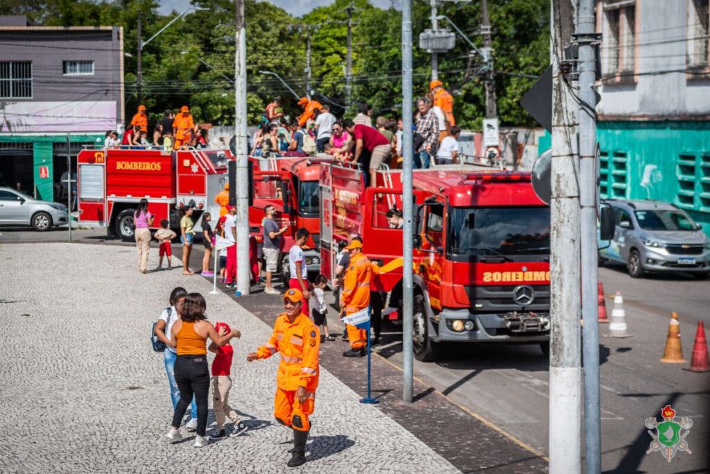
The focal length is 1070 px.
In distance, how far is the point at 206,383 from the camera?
10781 mm

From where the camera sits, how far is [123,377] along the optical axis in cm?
1440

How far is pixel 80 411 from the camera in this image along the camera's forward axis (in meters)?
12.5

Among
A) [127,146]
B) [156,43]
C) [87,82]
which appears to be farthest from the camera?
[156,43]

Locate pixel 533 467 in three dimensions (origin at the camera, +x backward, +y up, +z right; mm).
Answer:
(-10477, -2262, 1754)

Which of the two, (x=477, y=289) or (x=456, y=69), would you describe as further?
(x=456, y=69)

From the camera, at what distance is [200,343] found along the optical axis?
10.7m

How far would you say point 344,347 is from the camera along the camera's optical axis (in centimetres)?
1714

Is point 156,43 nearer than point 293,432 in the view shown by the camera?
No

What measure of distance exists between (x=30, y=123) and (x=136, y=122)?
18.1 m

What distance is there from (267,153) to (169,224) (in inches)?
251

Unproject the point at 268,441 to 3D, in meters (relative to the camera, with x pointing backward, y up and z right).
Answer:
(-11.29, -2.17, -0.91)

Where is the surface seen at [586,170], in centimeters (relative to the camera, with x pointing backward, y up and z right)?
(-894, 56, 194)

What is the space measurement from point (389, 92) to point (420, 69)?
4.80 meters

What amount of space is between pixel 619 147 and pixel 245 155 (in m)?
20.5

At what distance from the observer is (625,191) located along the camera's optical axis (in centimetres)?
3856

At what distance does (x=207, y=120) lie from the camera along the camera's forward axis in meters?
68.4

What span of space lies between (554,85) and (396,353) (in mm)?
8612

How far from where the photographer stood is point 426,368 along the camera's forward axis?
15.9 meters

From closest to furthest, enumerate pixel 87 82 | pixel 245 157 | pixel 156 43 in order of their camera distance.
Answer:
1. pixel 245 157
2. pixel 87 82
3. pixel 156 43

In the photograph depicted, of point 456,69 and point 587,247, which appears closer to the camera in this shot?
point 587,247

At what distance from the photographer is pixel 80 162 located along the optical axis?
34000mm

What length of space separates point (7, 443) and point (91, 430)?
922 millimetres
